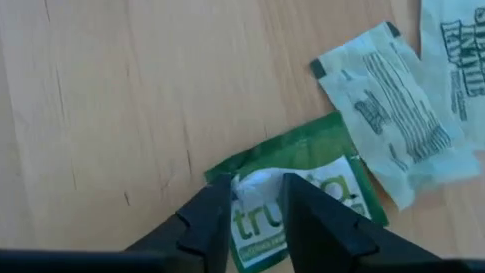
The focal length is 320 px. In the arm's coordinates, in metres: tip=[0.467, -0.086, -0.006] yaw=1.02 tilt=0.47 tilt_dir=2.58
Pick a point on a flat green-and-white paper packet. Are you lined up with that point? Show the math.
Flat green-and-white paper packet: pixel (261, 216)
Going straight down, the gripper lands at: (247, 189)
Gap right in the picture: about 0.004 m
Gap up in the picture: about -0.008 m
Picture right, in the arm's axes = (cos(yaw), sin(yaw)) = (cos(1.02), sin(1.02)) = (0.523, 0.852)
Picture up, in the arm's axes = (-sin(yaw), cos(yaw)) = (-0.852, 0.523)
Move = gap right * picture right + gap up * picture up = 0.004 * (0.523, 0.852) + (-0.008) * (-0.852, 0.523) = (0.009, -0.001) m
Goal = tip + move = (0.467, -0.086) + (0.009, -0.001) = (0.476, -0.087) m
Distance to move = sqrt(0.009^2 + (-0.001)^2) = 0.009 m
Lined up (within 0.02 m)? 0.009 < 0.02, so yes
